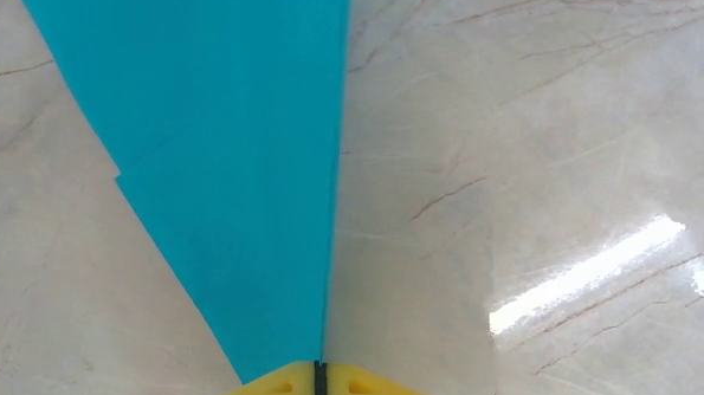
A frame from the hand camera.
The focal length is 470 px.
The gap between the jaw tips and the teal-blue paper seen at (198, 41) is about 0.080 m.
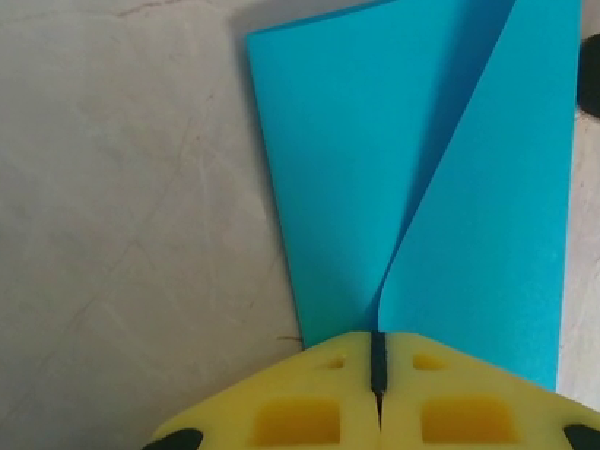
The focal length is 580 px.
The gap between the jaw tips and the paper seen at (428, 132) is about 0.039 m.
